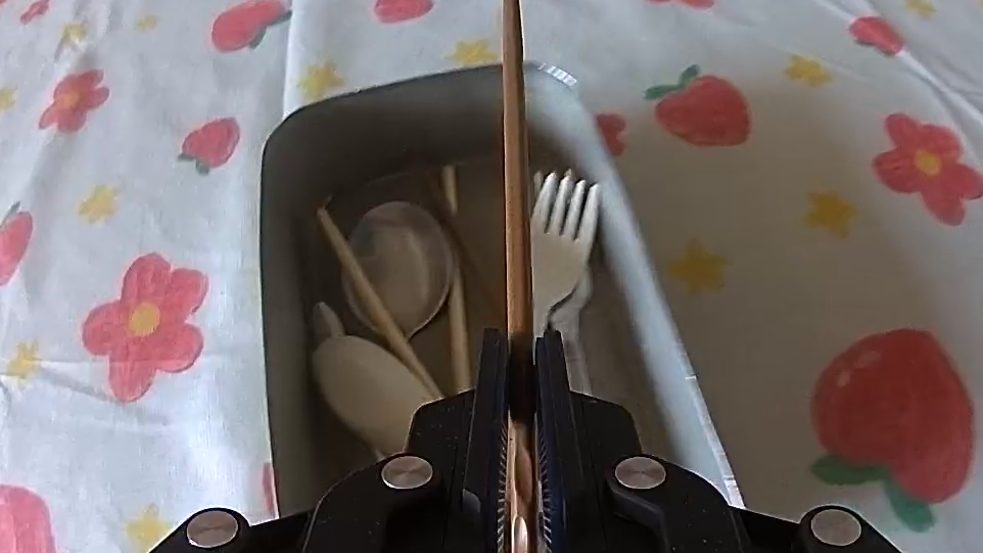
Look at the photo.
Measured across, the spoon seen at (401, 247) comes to 3.3 cm.
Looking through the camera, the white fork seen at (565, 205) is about 23.9 cm away.
